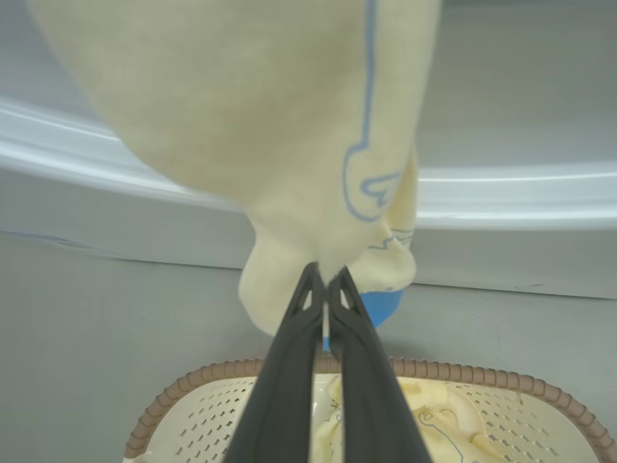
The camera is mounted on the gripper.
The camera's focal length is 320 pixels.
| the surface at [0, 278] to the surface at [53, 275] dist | 2.9 inches |
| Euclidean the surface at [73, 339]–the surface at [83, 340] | 0.5 inches |
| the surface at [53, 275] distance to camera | 15.2 inches |
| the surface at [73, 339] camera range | 14.4 inches |
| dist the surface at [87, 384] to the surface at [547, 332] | 19.9 inches |
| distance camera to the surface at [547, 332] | 12.8 inches |
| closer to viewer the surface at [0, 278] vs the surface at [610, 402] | the surface at [610, 402] |
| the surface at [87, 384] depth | 13.9 inches |
